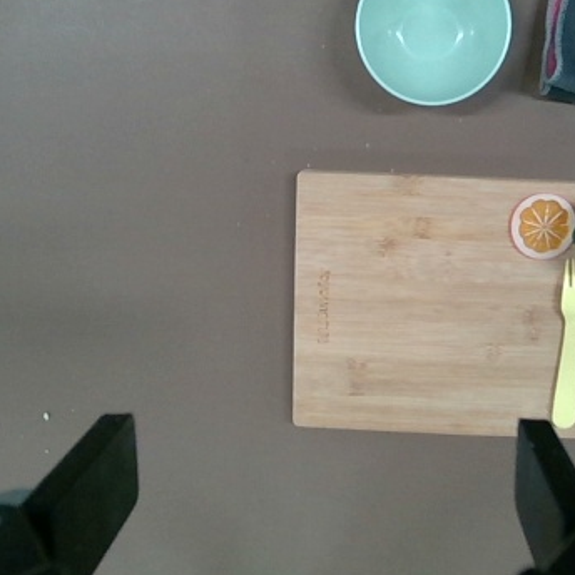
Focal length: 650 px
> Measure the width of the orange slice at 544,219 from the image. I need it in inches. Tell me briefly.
2.1 inches wide.
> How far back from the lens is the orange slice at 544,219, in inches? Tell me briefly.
About 21.9 inches from the camera.
